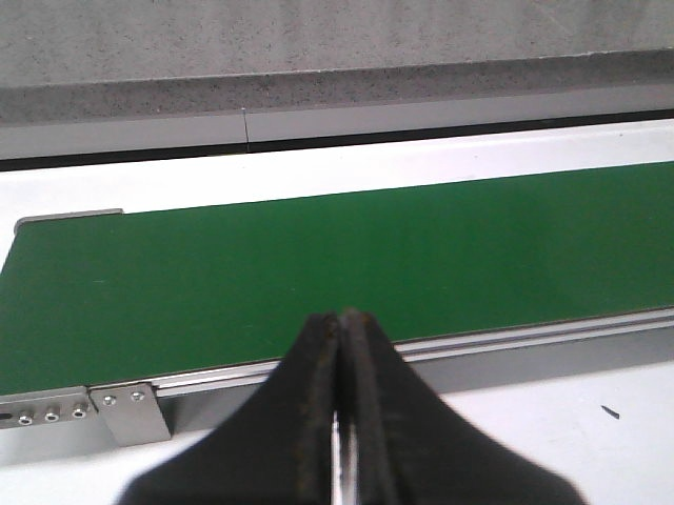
Question: I want to know how far the point at column 369, row 167 is from the camera. Measure in centimeters. Just the number.
Answer: 56.6

Question: How far apart, point to point, are the bare green conveyor belt at column 316, row 263 and the point at column 576, row 208 in centimeters? Just the number.
Answer: 21.4

Question: What is the depth value of the bare green conveyor belt at column 316, row 263 in centimeters? Just the number.
Answer: 37.0

Question: Depth of the point at column 576, row 208 from the viewer in centimeters? Just the number.
Answer: 41.3

Question: What distance is the point at column 441, row 468 from the camera at in centimeters? Just the number.
Answer: 6.0

Question: Looking at this photo, what's the depth of the point at column 229, row 110 in centimeters? Just the number.
Answer: 54.2

Question: does the camera sit more than 60 cm from the point at column 498, row 327
Answer: Nope.

Question: What's the z-distance of the point at column 392, row 222 from the camera in centimeters? Just the number.
Answer: 40.1

